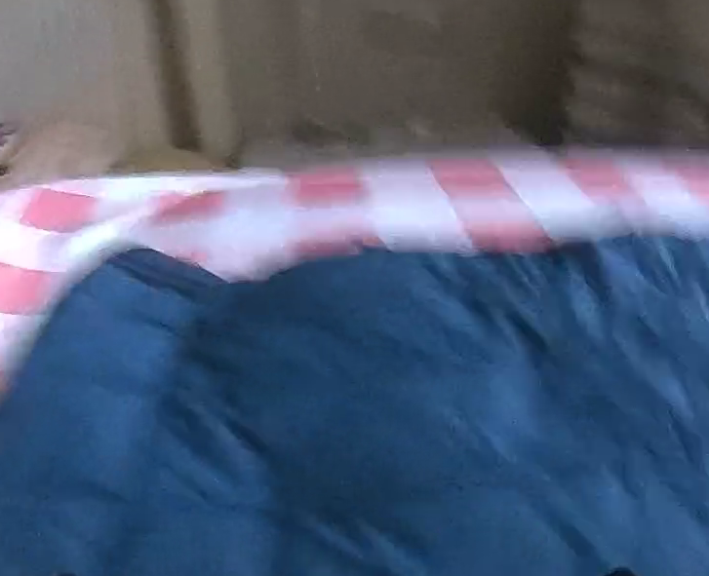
* **closer one (the point at (370, 541), the point at (237, 128)):** The point at (370, 541).
* **larger camera distance the point at (227, 376) or the point at (267, 118):** The point at (267, 118).
* **the point at (449, 65)/the point at (655, 266) closer to camera:** The point at (655, 266).
* **camera depth of the point at (117, 378):** 20.2 centimetres.
* **d(the point at (655, 266), the point at (449, 65)):** 101.9 centimetres.
